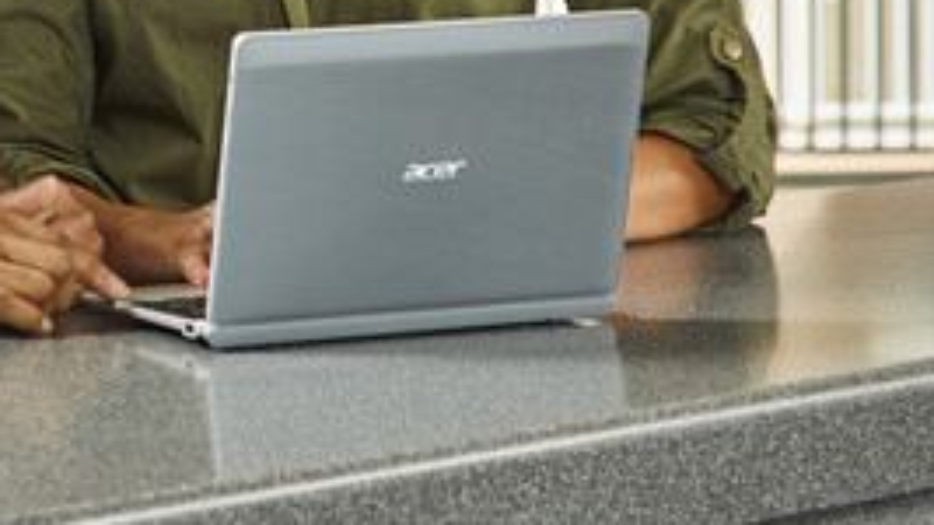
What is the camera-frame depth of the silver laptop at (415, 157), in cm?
195.5
